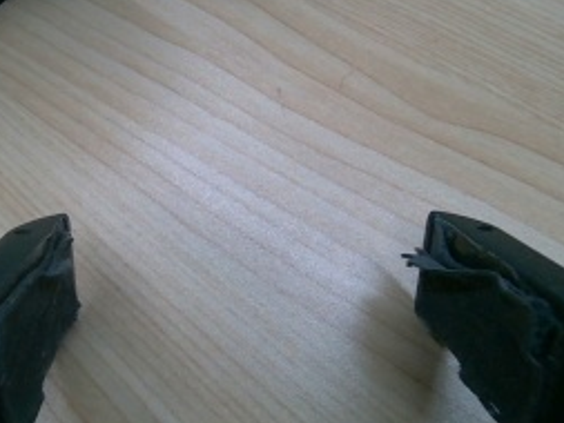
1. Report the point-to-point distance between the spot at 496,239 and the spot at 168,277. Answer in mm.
About 63mm.
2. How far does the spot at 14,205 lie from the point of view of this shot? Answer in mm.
About 107mm.
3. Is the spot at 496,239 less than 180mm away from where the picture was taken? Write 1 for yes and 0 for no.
1
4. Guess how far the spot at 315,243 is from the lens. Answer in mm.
About 114mm.
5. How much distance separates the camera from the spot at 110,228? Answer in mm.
About 108mm.
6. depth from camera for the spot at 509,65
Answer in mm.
About 152mm.
